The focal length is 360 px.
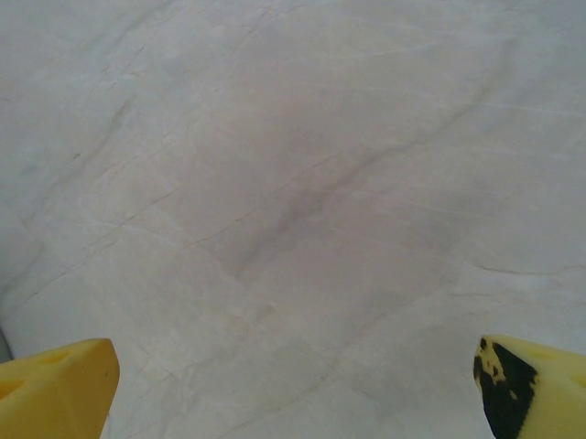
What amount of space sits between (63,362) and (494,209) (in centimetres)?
16.1

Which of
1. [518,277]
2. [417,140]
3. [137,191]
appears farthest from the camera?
[137,191]

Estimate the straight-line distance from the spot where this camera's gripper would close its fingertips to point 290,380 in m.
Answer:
0.070

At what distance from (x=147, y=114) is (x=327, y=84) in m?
0.105

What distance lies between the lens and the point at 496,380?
8.3 cm

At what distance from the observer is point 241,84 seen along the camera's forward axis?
0.656 ft

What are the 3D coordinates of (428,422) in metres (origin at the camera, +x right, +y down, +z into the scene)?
(0.054, 0.078, 0.139)

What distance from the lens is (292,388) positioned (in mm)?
153

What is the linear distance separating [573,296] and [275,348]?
0.400 feet

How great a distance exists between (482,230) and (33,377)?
159 millimetres

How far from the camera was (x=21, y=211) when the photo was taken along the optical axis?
212 mm

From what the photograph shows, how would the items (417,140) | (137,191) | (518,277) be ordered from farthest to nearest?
(137,191) → (417,140) → (518,277)

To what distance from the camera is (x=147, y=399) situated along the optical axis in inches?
6.52

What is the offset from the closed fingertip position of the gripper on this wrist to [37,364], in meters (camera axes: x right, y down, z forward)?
(-0.055, -0.005, -0.017)

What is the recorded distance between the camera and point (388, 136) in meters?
0.173

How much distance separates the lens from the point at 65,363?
7.5 centimetres

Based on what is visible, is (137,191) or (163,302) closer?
(163,302)

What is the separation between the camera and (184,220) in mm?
186

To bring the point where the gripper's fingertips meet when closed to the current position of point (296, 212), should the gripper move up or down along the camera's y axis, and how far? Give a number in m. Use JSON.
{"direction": "up", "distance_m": 0.039}

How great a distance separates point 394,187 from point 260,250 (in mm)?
69

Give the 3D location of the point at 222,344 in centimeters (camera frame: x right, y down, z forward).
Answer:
(-3.0, 5.7, 16.5)

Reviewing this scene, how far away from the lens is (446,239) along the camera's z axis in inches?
6.10

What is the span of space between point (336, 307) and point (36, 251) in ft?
0.562

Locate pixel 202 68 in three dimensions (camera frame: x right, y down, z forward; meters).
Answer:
(-0.050, -0.089, 0.209)

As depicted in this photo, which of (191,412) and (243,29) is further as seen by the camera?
(243,29)

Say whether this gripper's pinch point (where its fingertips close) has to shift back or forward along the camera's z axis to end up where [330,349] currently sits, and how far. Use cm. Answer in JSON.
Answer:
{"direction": "forward", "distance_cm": 6.1}

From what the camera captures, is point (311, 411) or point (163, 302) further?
point (163, 302)
